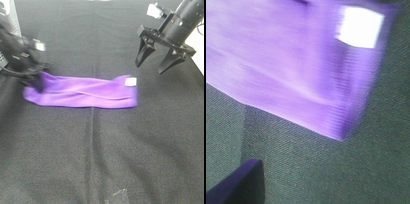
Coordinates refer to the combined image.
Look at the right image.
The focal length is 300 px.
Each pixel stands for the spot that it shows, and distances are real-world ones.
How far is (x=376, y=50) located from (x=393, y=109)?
4.6 centimetres

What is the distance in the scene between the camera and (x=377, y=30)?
20.5 centimetres

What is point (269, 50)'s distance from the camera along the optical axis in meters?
0.239

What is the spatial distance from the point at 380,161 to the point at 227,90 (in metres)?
0.149

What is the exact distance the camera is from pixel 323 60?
0.227 metres

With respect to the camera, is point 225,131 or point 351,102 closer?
point 351,102

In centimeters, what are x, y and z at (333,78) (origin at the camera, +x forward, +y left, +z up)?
(22.6, -1.9, 1.8)

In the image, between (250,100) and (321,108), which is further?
(250,100)

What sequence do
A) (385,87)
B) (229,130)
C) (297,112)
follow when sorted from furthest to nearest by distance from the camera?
(229,130), (297,112), (385,87)

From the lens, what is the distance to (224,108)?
0.302 metres

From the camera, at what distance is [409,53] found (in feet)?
0.654

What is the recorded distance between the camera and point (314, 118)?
24.8 cm

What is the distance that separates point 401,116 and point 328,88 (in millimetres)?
59

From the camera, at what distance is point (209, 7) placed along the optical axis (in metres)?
0.254

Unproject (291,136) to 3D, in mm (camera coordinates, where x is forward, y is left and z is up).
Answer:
(272, 14, -31)

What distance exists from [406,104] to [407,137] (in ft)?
0.087

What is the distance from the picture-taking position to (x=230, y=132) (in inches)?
12.14
